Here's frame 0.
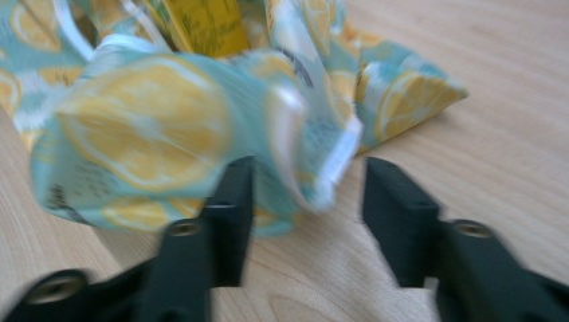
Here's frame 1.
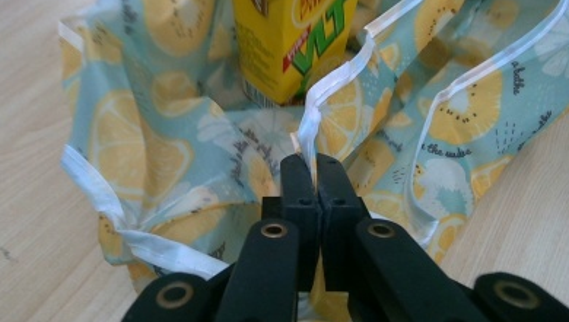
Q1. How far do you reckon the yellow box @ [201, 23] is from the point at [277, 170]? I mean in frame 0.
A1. It comes to 12.0 centimetres.

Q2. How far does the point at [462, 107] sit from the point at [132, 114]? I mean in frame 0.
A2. That's roughly 17.5 centimetres.

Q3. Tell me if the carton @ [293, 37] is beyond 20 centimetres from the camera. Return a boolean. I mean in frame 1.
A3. false

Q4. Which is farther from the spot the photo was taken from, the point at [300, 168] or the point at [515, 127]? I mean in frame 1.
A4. The point at [515, 127] is further.

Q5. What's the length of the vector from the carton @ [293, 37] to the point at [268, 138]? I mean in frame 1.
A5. About 6.0 centimetres, straight-line.

